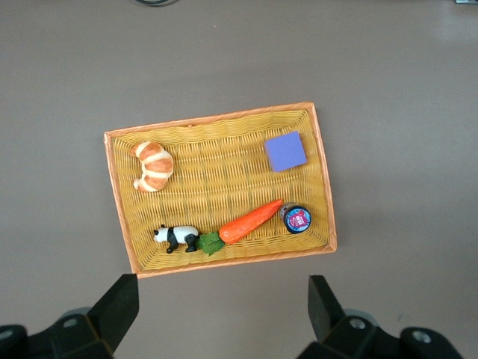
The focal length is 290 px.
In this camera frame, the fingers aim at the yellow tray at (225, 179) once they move up.
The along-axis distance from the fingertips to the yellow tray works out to 17.2 inches.
